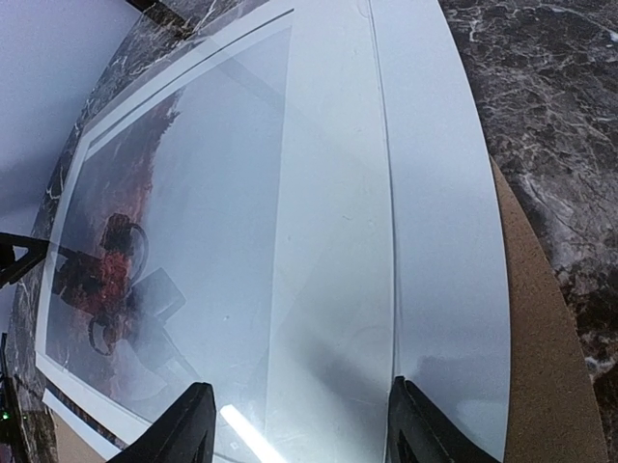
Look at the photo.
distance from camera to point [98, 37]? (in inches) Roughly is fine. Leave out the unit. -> 17
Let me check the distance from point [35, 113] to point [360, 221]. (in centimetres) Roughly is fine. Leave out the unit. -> 59
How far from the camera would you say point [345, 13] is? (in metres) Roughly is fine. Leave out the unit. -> 0.16
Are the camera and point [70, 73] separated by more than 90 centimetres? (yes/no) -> No
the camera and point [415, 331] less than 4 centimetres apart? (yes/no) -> No
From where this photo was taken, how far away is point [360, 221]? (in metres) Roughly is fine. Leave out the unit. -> 0.12
